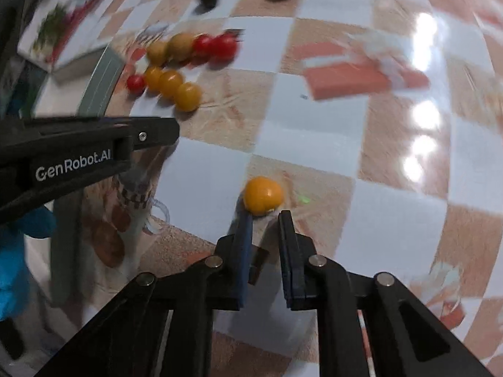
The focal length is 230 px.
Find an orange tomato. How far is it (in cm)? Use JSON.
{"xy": [262, 195], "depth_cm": 12.5}
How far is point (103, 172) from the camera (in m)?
0.067
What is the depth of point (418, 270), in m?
0.102
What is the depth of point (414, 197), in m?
0.114
